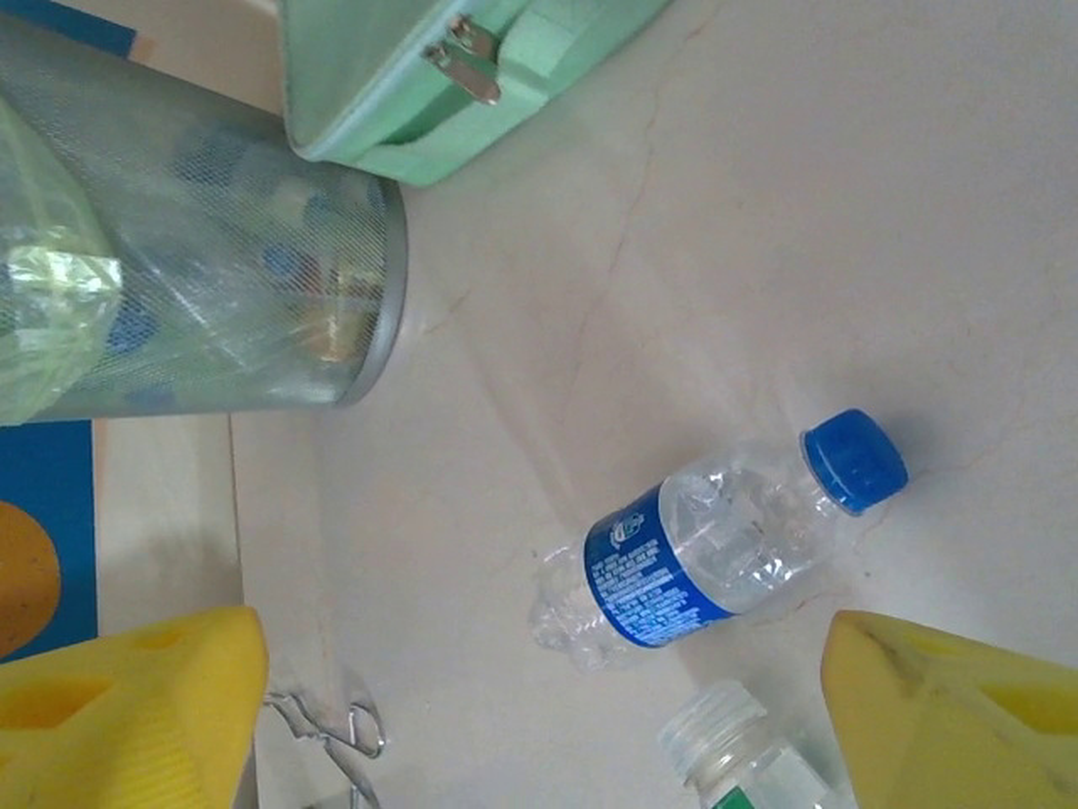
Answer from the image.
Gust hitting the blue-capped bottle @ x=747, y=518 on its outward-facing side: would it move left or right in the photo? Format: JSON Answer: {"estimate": "left"}
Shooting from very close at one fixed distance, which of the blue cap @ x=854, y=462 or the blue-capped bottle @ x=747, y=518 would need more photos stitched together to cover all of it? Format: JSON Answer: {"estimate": "the blue-capped bottle"}
